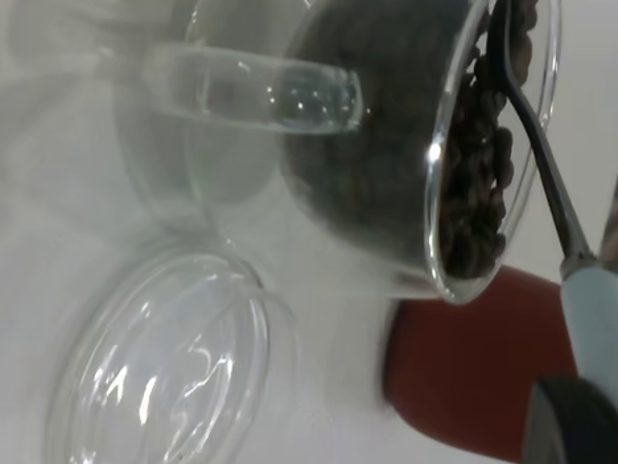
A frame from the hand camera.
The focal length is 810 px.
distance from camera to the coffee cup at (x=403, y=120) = 7 inches
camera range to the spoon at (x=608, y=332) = 5 inches
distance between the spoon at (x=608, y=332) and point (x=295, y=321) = 8 inches
